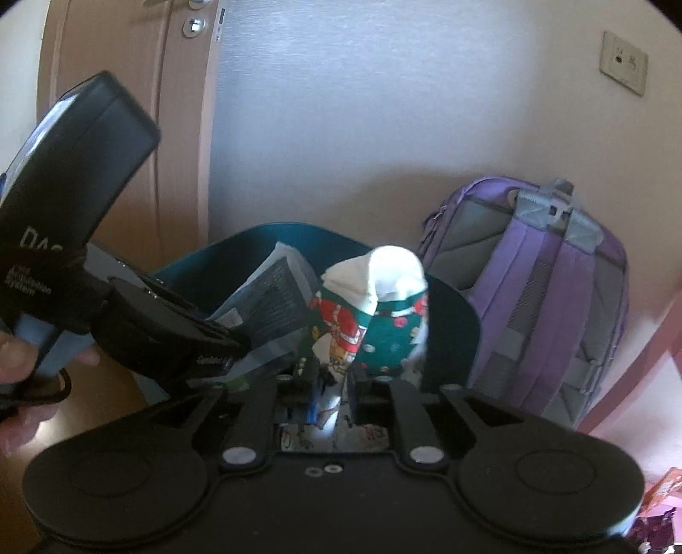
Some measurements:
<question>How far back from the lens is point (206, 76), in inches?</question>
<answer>approximately 18 in</answer>
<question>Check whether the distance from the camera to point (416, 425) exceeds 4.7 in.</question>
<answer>nope</answer>
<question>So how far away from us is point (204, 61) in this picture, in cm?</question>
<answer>approximately 43 cm</answer>
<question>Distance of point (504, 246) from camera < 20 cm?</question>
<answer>nope</answer>
